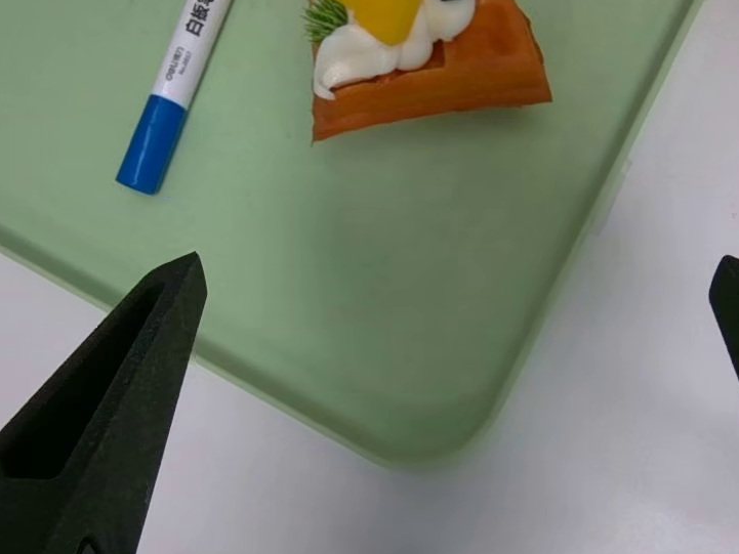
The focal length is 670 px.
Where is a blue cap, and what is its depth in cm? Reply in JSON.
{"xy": [158, 130], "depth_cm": 26.7}
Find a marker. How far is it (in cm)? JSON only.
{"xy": [185, 43], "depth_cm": 26.6}
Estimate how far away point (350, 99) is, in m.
0.234
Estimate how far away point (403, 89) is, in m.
0.230
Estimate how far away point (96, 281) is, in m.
0.279
